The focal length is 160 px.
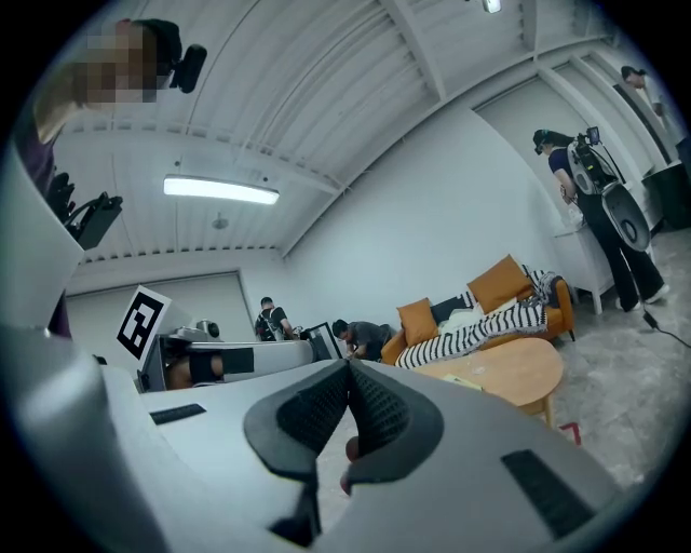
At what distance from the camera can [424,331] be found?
165.9 centimetres

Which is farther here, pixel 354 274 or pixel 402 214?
pixel 354 274

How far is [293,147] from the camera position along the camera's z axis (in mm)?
1571

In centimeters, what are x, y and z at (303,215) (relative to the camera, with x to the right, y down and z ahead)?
(-84.5, -117.6, 287.2)

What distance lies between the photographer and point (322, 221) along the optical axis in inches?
112.96

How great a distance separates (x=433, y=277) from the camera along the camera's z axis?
6.085 feet

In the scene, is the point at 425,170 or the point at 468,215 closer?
the point at 468,215

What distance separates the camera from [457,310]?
1622mm

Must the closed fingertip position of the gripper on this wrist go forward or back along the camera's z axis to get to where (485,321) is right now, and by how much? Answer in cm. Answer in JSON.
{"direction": "forward", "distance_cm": 112.9}

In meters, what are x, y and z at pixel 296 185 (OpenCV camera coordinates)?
(-0.776, -1.369, 2.147)

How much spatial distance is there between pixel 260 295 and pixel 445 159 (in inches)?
140.36

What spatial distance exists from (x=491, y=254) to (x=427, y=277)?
2.575ft

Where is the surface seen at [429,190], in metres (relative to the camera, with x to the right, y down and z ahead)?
(0.972, -1.079, 1.749)

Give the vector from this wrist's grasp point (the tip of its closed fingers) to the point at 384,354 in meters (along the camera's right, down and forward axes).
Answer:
(0.370, 0.728, 1.473)

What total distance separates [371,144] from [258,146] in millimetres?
1478

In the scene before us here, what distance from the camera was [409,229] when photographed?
6.447 ft

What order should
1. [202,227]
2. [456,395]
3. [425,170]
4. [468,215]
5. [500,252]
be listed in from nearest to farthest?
[456,395], [500,252], [468,215], [425,170], [202,227]

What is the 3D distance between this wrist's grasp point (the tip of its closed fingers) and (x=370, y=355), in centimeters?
196.3

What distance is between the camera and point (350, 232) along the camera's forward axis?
2519 mm

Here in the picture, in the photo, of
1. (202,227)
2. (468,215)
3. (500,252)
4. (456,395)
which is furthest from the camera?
(202,227)

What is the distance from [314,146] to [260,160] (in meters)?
0.689

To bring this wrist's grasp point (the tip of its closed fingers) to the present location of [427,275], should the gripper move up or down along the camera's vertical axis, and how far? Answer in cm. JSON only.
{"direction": "up", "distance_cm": 8.8}

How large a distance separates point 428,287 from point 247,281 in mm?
3001

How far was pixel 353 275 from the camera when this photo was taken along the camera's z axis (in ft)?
8.410

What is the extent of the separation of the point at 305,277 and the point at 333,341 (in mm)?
1450

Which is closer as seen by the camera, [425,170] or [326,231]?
[425,170]

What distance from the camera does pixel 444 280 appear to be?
5.842 feet
